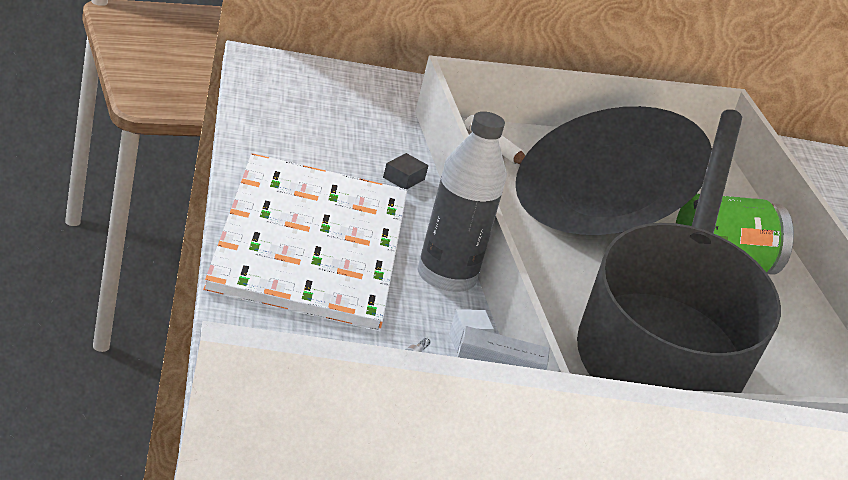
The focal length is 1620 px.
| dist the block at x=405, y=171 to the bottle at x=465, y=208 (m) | 0.20 |
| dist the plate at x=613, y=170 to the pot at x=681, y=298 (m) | 0.24 |
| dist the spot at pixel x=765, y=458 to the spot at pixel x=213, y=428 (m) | 0.35 |
